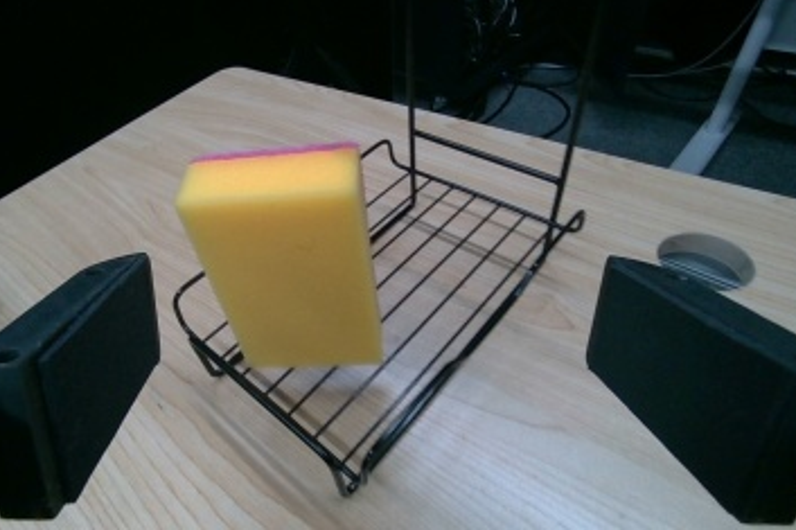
[request] For the shortest reach from an image edge to the yellow sponge, should the arm enter from the right or left edge?
[reply] Left
[request] If someone looks at this photo as it is, which side, right or left, should they search for the yellow sponge?
[reply] Left
